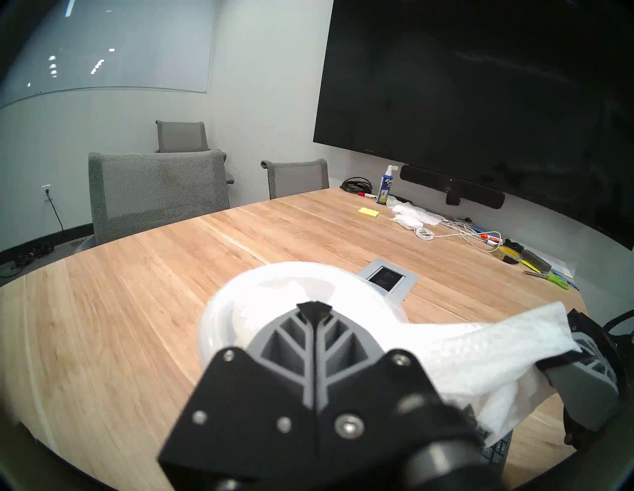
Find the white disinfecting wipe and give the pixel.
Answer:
(479, 356)

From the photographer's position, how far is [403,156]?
3.672ft

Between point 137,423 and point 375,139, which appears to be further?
point 375,139

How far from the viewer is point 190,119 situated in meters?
2.079

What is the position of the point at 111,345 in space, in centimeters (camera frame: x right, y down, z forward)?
(-28.7, 14.3, 28.9)

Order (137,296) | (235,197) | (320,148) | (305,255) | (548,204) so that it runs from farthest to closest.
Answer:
(235,197), (320,148), (548,204), (305,255), (137,296)

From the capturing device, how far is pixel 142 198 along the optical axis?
0.736 meters

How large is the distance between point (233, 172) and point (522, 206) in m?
2.125

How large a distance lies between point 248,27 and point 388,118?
1.479m

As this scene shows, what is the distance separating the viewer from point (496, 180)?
907 millimetres

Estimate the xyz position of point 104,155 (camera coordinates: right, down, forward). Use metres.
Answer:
(-0.645, -0.273, 0.626)

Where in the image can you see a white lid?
[275,283]

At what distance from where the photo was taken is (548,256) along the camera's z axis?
0.908 metres

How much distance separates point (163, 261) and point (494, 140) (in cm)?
120.4

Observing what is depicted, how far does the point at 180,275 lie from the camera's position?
0.457 metres

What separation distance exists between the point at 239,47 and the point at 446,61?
1644mm

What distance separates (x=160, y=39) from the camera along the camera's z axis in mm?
1560

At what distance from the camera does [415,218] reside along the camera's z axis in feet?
3.345

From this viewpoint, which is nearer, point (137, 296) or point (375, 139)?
point (137, 296)
